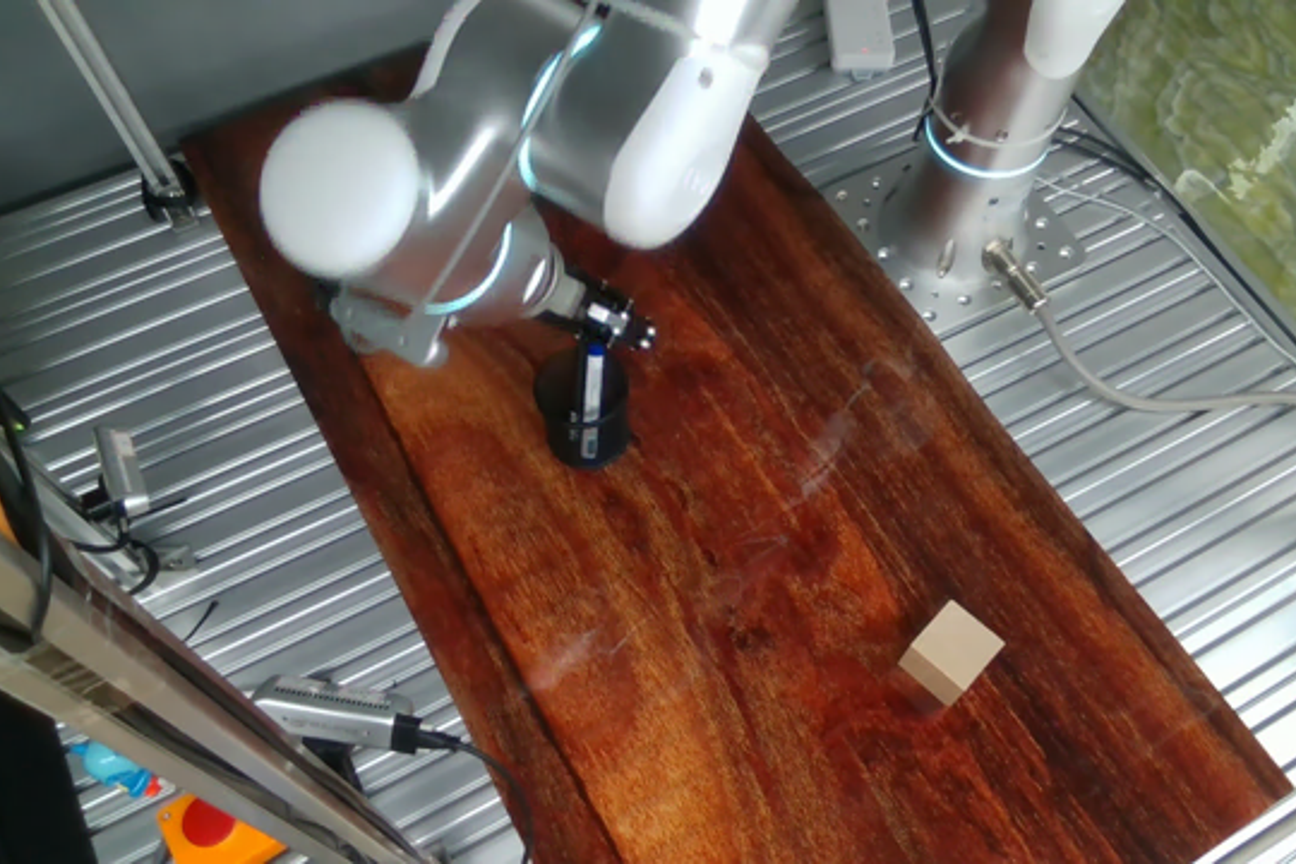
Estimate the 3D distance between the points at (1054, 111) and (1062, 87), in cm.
3.1
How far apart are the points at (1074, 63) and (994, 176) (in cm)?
13.9
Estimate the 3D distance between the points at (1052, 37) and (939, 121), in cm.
17.2
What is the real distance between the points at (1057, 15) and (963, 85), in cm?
13.6
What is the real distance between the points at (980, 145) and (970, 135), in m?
0.013
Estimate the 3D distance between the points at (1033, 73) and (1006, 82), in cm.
2.5
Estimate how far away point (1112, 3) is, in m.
0.915
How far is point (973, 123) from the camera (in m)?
1.032
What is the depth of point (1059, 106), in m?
1.016
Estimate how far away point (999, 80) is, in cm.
97.9
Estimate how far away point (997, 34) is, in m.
0.950
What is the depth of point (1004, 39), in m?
0.947
